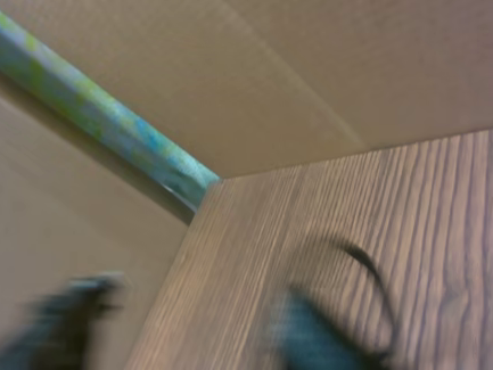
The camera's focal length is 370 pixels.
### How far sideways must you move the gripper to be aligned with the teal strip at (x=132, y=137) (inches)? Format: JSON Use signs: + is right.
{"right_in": -3.2}

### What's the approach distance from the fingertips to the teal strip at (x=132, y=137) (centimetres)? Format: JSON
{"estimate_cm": 37.7}

